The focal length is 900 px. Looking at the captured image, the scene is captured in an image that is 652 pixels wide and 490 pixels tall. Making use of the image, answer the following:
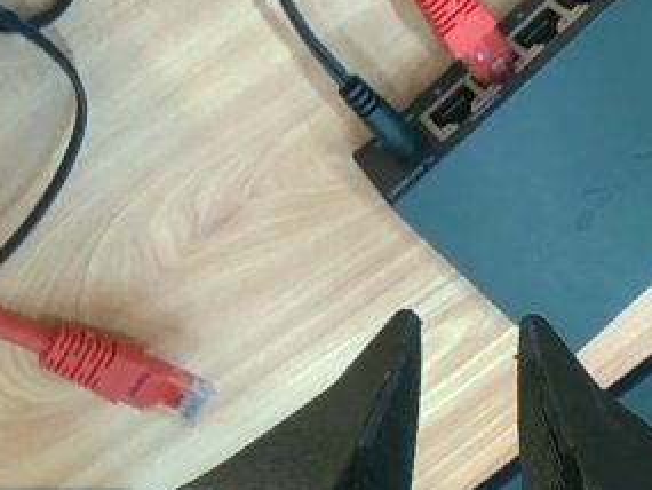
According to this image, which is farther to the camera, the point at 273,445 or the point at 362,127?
the point at 362,127

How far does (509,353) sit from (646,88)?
116mm

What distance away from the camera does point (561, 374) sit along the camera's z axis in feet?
0.377

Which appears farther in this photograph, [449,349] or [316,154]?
[449,349]

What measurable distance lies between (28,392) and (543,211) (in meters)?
0.142

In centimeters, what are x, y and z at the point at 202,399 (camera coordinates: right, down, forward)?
(-3.3, 4.2, 25.5)

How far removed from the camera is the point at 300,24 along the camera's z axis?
205 mm

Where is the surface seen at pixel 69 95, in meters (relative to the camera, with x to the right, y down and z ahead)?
(-0.054, -0.032, 0.202)

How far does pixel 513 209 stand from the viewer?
0.764ft

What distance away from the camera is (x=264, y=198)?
0.769ft

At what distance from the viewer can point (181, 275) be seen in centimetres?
23.9

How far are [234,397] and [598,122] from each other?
13.1cm

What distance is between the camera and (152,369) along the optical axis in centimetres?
23.7

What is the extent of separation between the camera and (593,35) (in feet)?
0.687

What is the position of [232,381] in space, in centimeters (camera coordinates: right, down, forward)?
(-2.6, 3.9, 26.7)

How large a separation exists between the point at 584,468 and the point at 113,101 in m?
0.151

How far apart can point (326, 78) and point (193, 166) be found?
1.50 inches

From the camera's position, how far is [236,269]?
244mm

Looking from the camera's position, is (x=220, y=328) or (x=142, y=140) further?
(x=220, y=328)

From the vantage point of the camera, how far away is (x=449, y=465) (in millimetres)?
330

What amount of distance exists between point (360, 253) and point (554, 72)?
7.8 cm

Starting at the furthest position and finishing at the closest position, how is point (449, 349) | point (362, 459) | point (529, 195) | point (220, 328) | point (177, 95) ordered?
point (449, 349) > point (220, 328) > point (529, 195) > point (177, 95) > point (362, 459)

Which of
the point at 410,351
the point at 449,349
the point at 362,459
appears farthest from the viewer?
the point at 449,349
